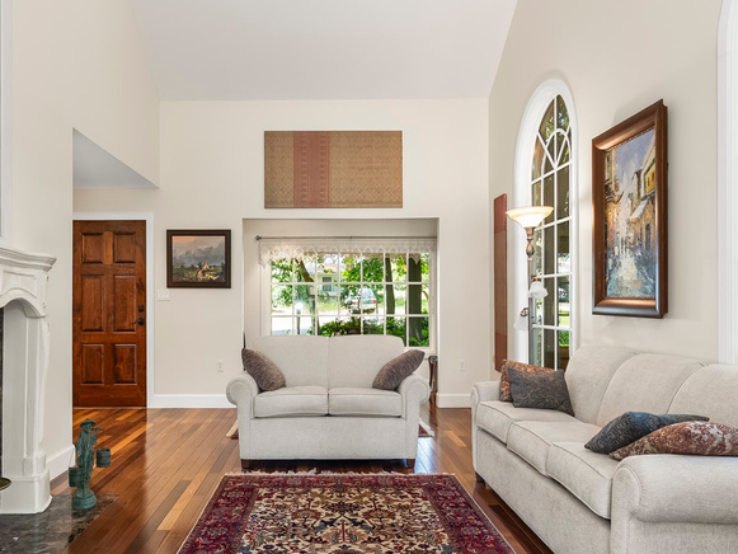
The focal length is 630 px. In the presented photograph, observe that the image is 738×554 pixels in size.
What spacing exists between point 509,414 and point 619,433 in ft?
3.37

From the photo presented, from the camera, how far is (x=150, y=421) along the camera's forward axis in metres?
5.78

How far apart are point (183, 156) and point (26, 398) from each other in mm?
3791

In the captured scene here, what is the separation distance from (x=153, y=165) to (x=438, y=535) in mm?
4784

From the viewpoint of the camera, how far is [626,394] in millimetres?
3239

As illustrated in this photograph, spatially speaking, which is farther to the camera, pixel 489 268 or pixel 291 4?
pixel 489 268

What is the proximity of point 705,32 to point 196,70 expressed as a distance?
15.1 feet

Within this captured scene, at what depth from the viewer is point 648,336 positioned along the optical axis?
3571 mm

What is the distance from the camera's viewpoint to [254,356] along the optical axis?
4.51m

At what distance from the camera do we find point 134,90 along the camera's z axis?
5.60m

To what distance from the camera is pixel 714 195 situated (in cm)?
302

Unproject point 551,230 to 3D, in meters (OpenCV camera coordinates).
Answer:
(1.45, -0.36, 5.17)

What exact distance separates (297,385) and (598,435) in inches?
104

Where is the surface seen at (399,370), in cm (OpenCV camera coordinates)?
(21, 67, 448)

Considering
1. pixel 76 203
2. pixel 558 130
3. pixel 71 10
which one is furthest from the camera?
pixel 76 203

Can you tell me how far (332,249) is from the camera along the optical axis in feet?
24.0

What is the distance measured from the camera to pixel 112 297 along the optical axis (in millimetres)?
6475

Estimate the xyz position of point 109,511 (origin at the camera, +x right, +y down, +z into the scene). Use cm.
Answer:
(-142, 128, 329)

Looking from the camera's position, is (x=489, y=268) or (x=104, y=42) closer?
(x=104, y=42)

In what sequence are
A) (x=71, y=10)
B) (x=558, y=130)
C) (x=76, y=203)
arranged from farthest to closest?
(x=76, y=203) → (x=558, y=130) → (x=71, y=10)

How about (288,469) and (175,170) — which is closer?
(288,469)

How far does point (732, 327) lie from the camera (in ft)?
9.48

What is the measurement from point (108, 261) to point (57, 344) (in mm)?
2669
